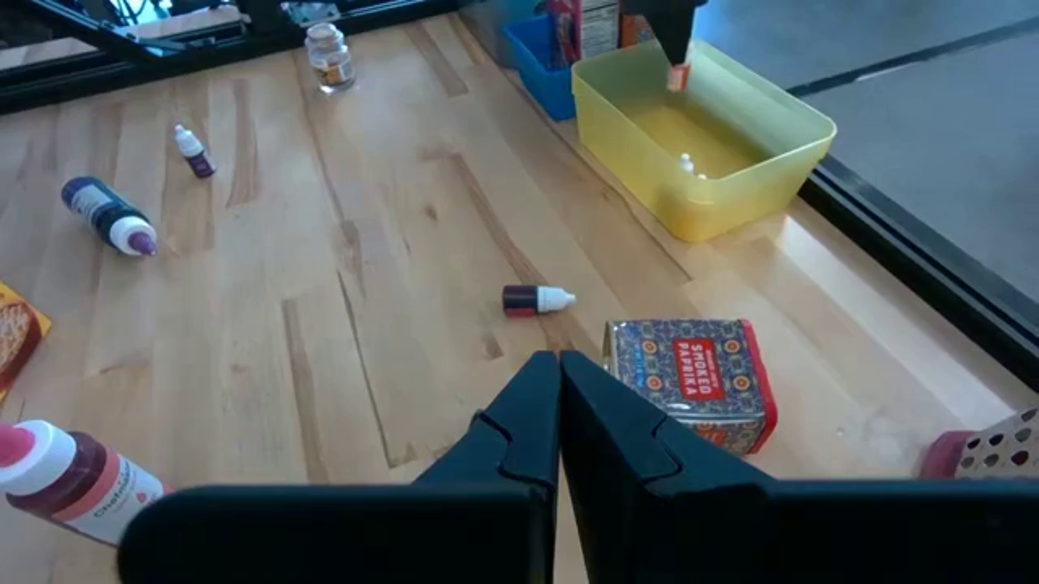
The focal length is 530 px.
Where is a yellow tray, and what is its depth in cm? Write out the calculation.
Position in the image: (752, 135)
Opposite edges: (573, 67), (789, 199)
Apparent size = √((789 − 573)² + (199 − 67)²) = 253 px
Physical size ≈ 20.8 cm
Depth = focal length × physical size / apparent size = 530 × 20.8 / 253 = 43.6 cm
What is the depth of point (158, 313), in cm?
38.3
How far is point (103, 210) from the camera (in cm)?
40.9
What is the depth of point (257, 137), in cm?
52.2
